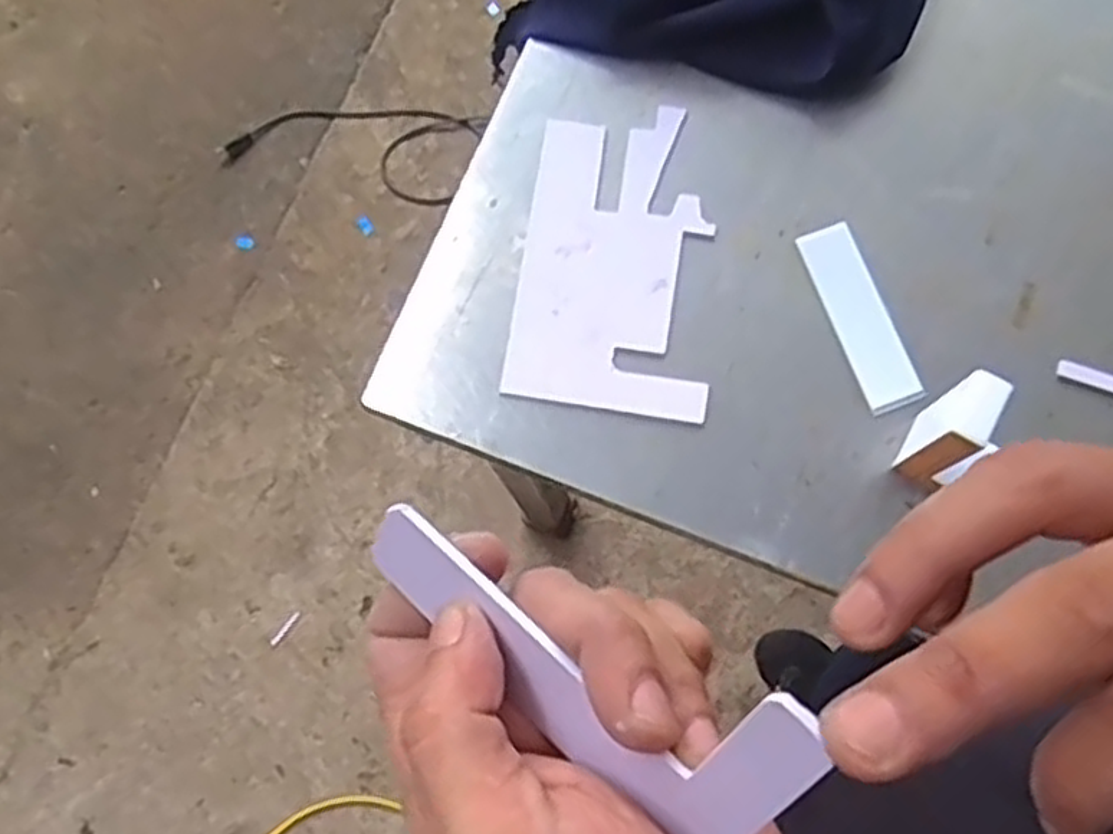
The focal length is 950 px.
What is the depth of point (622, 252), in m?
0.67
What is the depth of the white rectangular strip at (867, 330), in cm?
66.1
